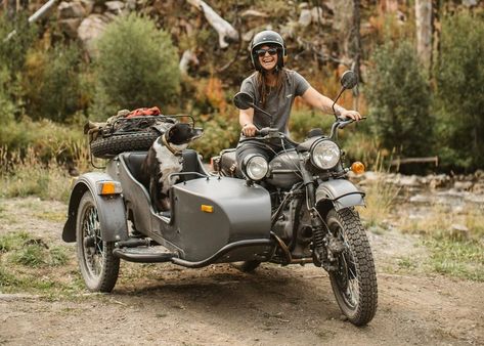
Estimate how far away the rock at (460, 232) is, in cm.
905.5
